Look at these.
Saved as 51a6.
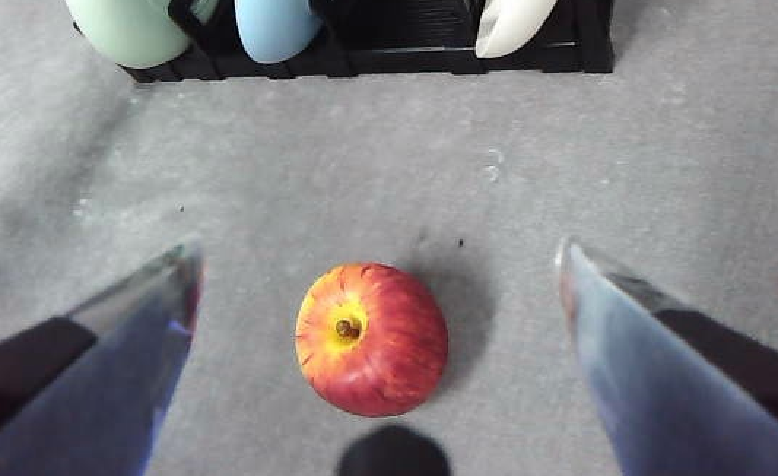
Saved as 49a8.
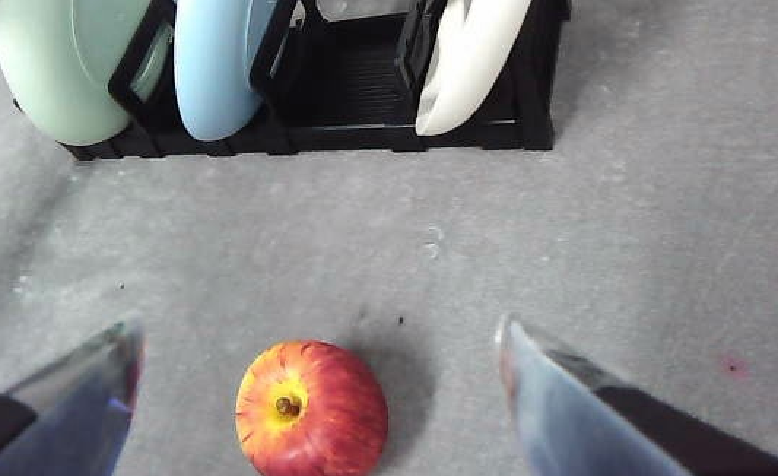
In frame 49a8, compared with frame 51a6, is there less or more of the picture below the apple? less
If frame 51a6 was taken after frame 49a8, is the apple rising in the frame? yes
